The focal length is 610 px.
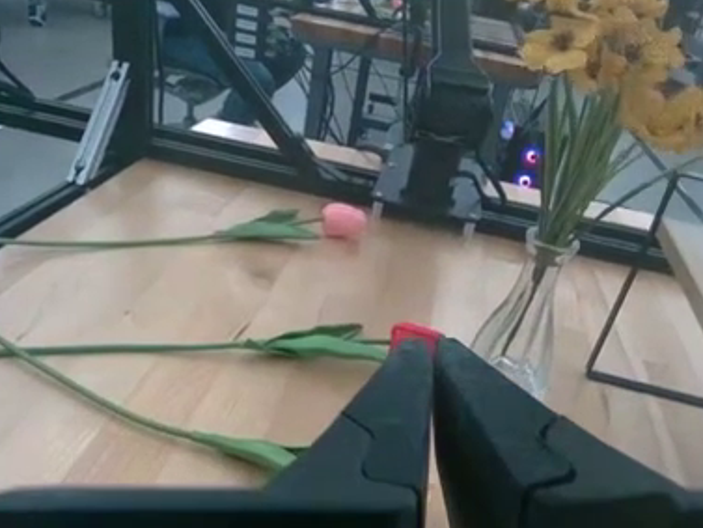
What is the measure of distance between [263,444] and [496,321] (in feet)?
0.639

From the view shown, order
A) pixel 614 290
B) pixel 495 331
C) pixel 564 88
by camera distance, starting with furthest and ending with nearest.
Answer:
pixel 614 290
pixel 495 331
pixel 564 88

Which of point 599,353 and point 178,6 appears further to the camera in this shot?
point 178,6

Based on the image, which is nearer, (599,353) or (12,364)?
(12,364)

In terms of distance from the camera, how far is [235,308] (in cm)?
49.8

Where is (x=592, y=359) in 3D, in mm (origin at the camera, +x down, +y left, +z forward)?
(79, -200, 495)

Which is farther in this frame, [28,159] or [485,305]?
[28,159]

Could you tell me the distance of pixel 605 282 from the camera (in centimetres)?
64.0

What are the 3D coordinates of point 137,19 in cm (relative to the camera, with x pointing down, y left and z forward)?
(-26.6, 23.3, 66.9)

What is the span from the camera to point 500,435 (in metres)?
0.070

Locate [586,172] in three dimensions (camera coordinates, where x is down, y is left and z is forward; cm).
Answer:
(-5.4, -14.0, 35.6)

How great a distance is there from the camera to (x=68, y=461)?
342 mm

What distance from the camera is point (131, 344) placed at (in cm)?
43.7

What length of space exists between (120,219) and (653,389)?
51.1cm

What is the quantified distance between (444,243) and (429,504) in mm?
354

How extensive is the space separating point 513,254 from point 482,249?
0.036 metres

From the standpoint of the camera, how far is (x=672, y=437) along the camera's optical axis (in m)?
0.439

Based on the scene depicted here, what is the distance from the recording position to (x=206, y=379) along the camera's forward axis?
41.9 cm

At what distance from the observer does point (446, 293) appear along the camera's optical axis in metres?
0.570

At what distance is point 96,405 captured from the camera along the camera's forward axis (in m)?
0.384

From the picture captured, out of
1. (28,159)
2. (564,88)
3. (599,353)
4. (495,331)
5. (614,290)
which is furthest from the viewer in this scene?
(28,159)

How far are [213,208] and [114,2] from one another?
0.247m

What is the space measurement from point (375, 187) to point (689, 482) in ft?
1.424
